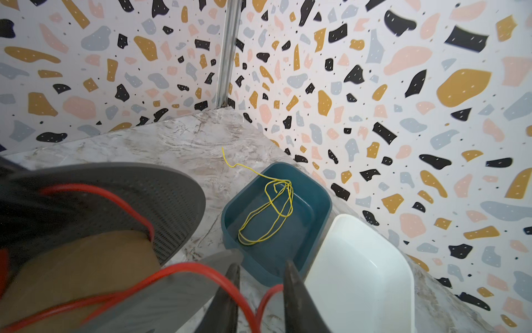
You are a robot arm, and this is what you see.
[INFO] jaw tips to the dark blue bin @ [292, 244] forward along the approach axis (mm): 213
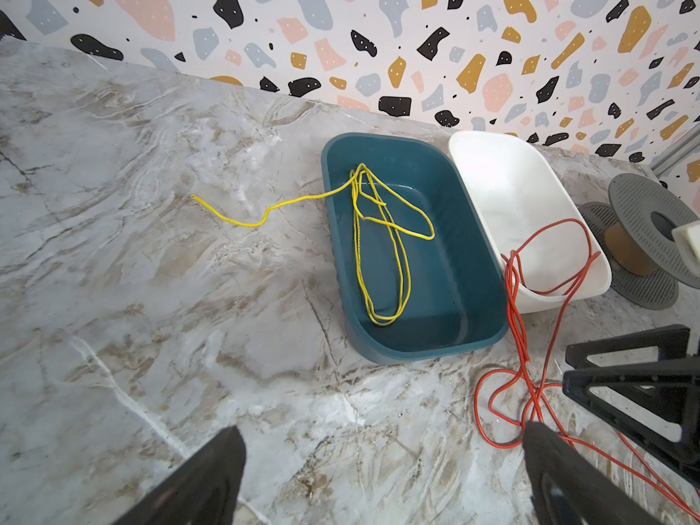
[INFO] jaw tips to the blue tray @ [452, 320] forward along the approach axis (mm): 213
